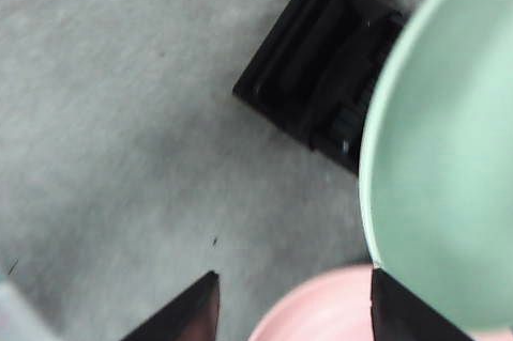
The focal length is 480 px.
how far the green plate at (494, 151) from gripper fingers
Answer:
Distance is 170 mm.
